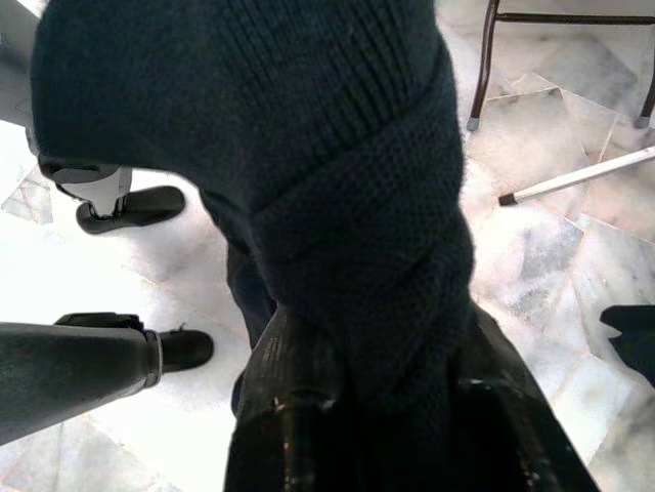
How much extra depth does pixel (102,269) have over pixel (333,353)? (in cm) Pixel (102,269) is 65.1 centimetres farther back.
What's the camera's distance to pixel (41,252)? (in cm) The camera is 70.6 centimetres from pixel (41,252).
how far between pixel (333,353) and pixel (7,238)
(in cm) Straight line: 85.3 centimetres.
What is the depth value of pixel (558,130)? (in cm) That's 93.1 centimetres.
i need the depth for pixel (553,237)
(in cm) Roughly 86.8 centimetres from the viewpoint.
